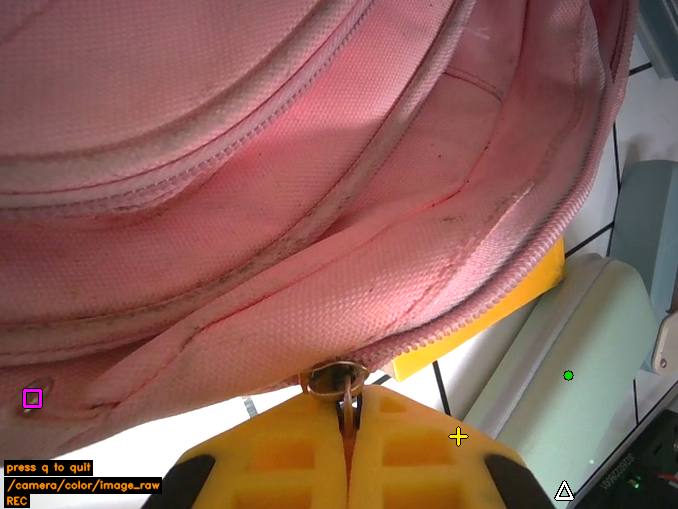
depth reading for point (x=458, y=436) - 6.9cm
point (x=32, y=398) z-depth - 8.1cm
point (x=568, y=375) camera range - 22.9cm
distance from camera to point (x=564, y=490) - 23.3cm
